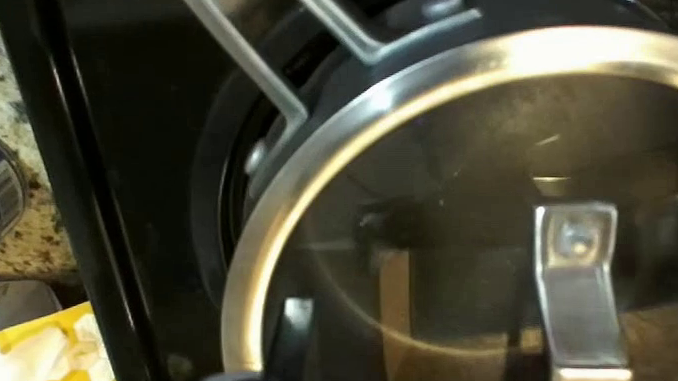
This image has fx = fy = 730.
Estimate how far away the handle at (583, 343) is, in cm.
15.9
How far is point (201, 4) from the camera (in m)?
0.17
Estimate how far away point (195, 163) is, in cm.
30.7
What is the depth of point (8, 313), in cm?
36.2
